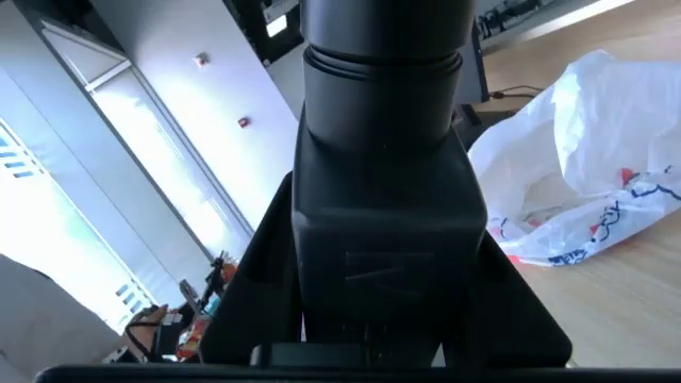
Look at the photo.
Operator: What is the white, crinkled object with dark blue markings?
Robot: A plastic bag
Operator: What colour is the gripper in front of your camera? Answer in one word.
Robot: Black
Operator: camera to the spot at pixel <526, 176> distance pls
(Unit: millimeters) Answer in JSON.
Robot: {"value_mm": 491}
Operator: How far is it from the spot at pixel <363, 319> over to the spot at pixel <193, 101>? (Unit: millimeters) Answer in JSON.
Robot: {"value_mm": 4077}
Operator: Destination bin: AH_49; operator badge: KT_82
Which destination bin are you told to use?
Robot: AH_49
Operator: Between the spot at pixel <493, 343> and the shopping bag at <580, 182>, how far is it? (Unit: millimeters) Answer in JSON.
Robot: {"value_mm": 393}
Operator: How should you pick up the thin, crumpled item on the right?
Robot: Pinch it gently to avoid tearing
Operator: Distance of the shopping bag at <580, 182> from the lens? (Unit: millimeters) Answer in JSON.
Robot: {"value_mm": 379}
